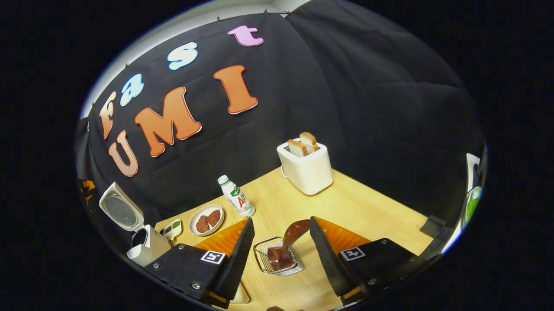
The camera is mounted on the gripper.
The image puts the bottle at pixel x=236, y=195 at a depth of 422 millimetres.
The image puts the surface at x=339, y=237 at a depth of 89 millimetres.
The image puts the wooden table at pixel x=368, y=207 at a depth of 309 millimetres.
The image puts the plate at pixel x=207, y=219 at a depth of 500 millimetres.
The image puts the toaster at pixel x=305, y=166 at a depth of 391 millimetres.
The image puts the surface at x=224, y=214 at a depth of 517 millimetres.
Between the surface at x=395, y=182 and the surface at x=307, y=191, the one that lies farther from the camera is the surface at x=395, y=182.
